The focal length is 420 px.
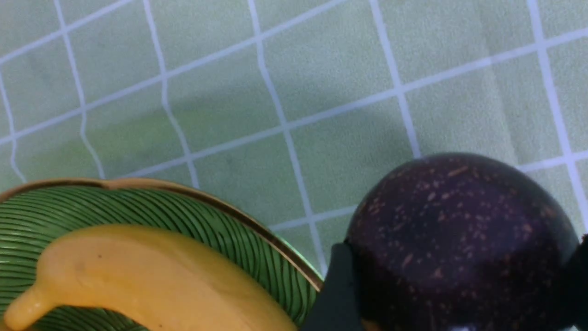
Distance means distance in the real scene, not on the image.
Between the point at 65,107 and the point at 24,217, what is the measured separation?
2.52 inches

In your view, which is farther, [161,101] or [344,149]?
[161,101]

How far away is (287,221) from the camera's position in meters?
0.18

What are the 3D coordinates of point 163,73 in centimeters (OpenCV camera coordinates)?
(-5.9, -4.1, 19.1)

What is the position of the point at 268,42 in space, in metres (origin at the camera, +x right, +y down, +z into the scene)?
(-0.011, -0.051, 0.175)

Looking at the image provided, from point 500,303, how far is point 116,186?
0.441 feet

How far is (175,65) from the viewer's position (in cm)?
18.9

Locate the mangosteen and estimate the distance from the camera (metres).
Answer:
(460, 240), 0.092 metres

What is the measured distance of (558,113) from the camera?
0.466ft

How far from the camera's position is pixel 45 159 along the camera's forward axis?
0.714 feet

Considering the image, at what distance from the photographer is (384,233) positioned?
0.10 m

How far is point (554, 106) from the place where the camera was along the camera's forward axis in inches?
5.60

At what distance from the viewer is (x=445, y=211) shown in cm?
9.6

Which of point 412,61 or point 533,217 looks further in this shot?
point 412,61

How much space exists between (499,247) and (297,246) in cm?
9.6

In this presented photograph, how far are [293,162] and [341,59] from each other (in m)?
0.05

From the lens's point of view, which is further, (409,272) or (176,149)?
(176,149)

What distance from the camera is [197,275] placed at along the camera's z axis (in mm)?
143
